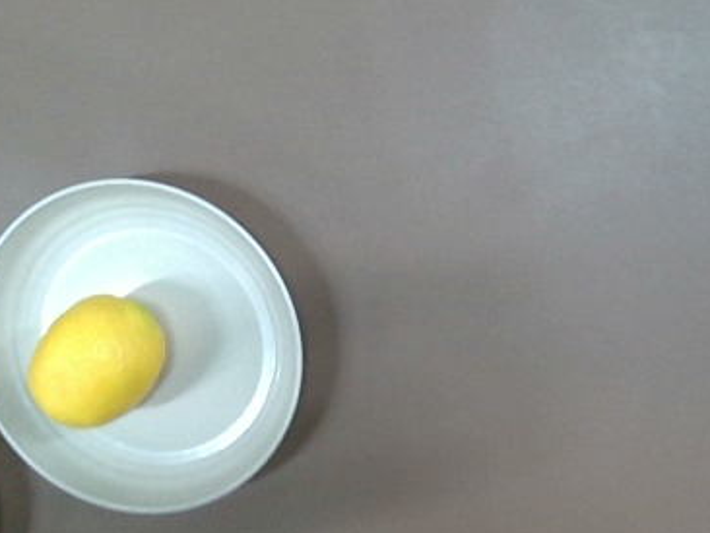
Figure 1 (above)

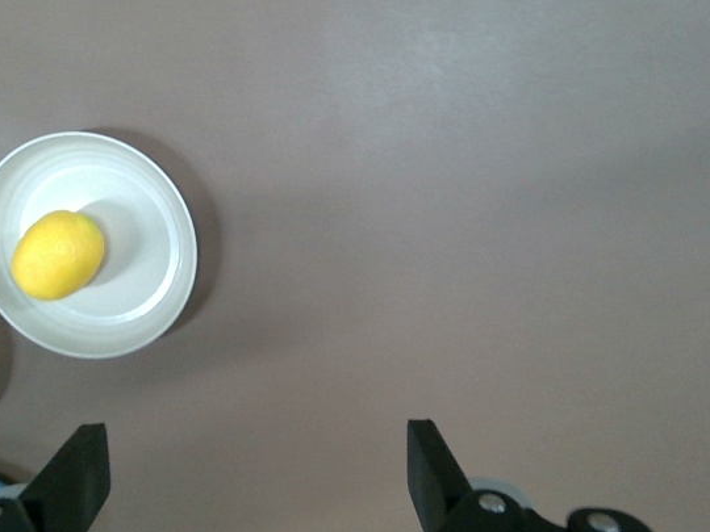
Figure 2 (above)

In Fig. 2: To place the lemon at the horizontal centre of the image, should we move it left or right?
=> right
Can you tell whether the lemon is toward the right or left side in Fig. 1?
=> left
